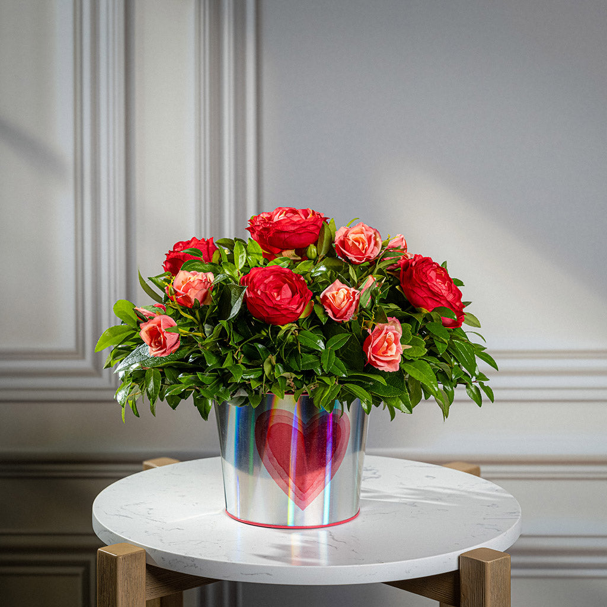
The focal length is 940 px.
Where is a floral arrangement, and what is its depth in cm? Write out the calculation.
Location: (296, 322)
Opposite edges: (102, 334), (475, 322)
Apparent span = sqrt((475 - 102)^2 + (334 - 322)^2) = 373 px
Actual span: about 34.0 cm
Depth = focal length * actual span / apparent span = 940 * 34.0 / 373 = 85.7 cm
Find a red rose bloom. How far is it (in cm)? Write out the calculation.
Location: (285, 229)
Opposite edges: (251, 235), (326, 220)
Apparent span = sqrt((326 - 251)^2 + (235 - 220)^2) = 76 px
Actual span: about 7.1 cm
Depth = focal length * actual span / apparent span = 940 * 7.1 / 76 = 87.8 cm
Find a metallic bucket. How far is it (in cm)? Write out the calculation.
Location: (291, 461)
Opposite edges: (221, 454), (361, 470)
Apparent span = sqrt((361 - 221)^2 + (470 - 454)^2) = 141 px
Actual span: about 13.5 cm
Depth = focal length * actual span / apparent span = 940 * 13.5 / 141 = 90.0 cm
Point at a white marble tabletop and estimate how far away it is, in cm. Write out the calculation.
Location: (329, 555)
Opposite edges: (93, 525), (517, 525)
Apparent span = 517 - 93 = 424 px
Actual span: about 40.8 cm
Depth = focal length * actual span / apparent span = 940 * 40.8 / 424 = 90.5 cm
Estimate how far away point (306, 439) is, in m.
0.88
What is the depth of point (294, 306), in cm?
80.4
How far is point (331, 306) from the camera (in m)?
0.82
